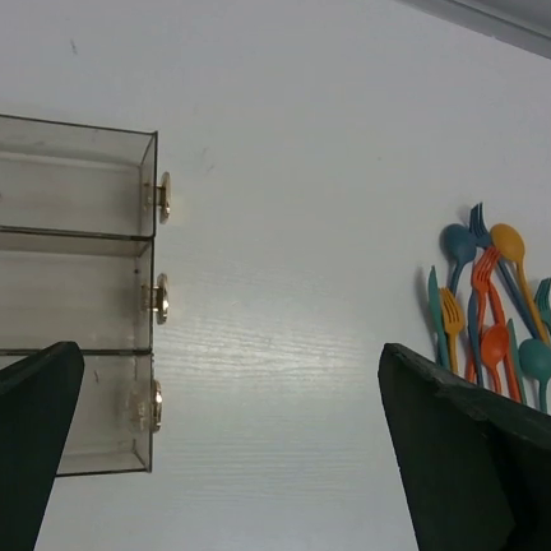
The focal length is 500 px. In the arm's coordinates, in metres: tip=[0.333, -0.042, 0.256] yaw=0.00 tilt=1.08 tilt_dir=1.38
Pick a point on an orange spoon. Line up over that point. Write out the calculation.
Orange spoon: at (496, 336)
Where the gripper would land: (127, 369)
Gap right in the image ≈ 0.368 m
Gap up in the image ≈ 0.035 m
Image right, in the arm's axes = (cos(yaw), sin(yaw)) = (cos(0.00), sin(0.00)) = (1.000, 0.000)
Image up, in the arm's axes = (-sin(yaw), cos(yaw)) = (0.000, 1.000)
Move = gap right × image right + gap up × image up = 0.368 × (1.000, 0.000) + 0.035 × (0.000, 1.000) = (0.368, 0.035) m
Target = tip + move = (0.333, -0.042) + (0.368, 0.035) = (0.701, -0.007) m
Distance to move = √(0.368² + 0.035²) = 0.370 m
Lined up before moving (within 0.02 m)? 0.370 ≥ 0.02, so no
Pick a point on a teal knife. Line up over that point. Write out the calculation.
Teal knife: at (435, 304)
Where the gripper would land: (127, 369)
Gap right in the image ≈ 0.291 m
Gap up in the image ≈ 0.064 m
Image right, in the arm's axes = (cos(yaw), sin(yaw)) = (cos(0.00), sin(0.00)) = (1.000, 0.000)
Image up, in the arm's axes = (-sin(yaw), cos(yaw)) = (0.000, 1.000)
Move = gap right × image right + gap up × image up = 0.291 × (1.000, 0.000) + 0.064 × (0.000, 1.000) = (0.291, 0.064) m
Target = tip + move = (0.333, -0.042) + (0.291, 0.064) = (0.624, 0.022) m
Distance to move = √(0.291² + 0.064²) = 0.298 m
Lined up before moving (within 0.02 m)? 0.298 ≥ 0.02, so no
